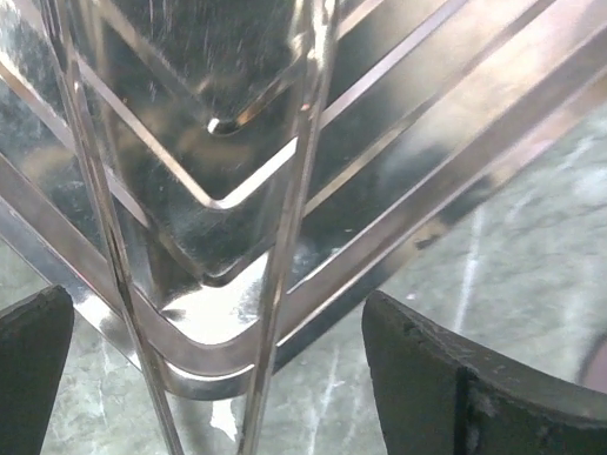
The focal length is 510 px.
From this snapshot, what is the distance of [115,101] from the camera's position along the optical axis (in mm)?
187

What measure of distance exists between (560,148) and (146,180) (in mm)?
170

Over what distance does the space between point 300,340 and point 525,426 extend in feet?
0.494

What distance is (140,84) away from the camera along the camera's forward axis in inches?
7.37

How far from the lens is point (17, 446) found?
0.340 feet

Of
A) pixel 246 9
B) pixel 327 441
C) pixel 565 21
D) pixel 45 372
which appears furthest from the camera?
pixel 327 441

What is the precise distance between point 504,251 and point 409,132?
6.8 cm

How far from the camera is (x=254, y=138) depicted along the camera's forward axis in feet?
0.653

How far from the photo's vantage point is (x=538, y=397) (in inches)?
3.06

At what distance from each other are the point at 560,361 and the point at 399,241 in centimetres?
10.0

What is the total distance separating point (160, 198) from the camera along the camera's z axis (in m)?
0.197

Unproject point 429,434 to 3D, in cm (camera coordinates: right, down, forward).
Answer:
(2.4, 4.0, 10.1)

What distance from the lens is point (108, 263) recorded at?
7.74 inches

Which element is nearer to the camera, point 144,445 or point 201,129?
point 201,129

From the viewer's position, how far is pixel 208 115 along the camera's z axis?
194 mm

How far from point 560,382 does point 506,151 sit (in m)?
0.141

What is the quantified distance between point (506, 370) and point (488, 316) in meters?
0.151

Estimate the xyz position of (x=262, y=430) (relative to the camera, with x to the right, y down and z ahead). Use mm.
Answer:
(-19, 93, 228)

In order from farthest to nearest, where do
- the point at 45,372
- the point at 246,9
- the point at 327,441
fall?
the point at 327,441 > the point at 246,9 > the point at 45,372

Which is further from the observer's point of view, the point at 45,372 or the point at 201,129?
the point at 201,129

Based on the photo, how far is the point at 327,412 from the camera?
0.760 ft

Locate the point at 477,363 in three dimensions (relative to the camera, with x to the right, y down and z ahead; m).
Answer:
(0.030, 0.024, 0.094)

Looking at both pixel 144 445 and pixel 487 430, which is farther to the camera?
pixel 144 445
